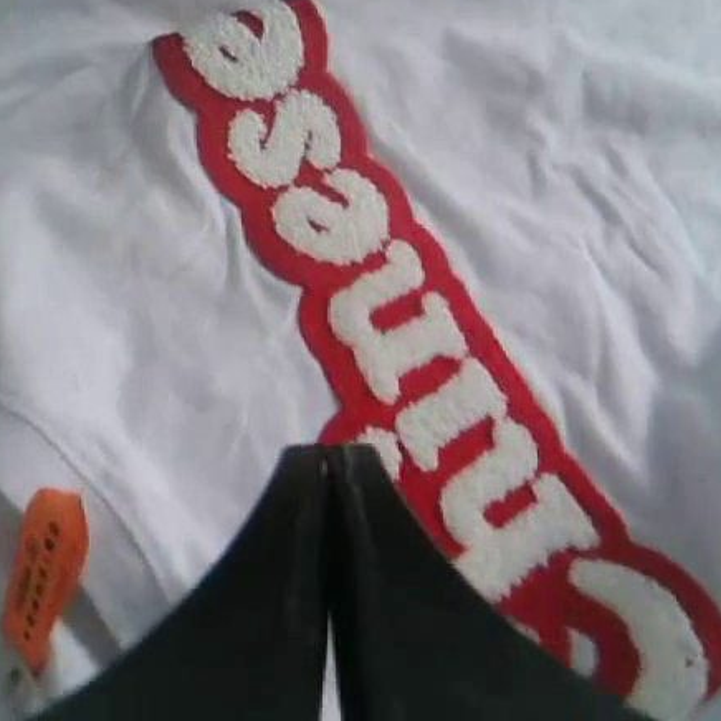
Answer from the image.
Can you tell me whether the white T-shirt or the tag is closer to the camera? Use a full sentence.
Between the white T-shirt and the tag, the one that comes first in depth is the tag.
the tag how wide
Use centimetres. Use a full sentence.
The width of the tag is 1.8 cm.
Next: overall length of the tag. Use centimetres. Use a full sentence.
Physically, the tag is about 4.7 cm in length.
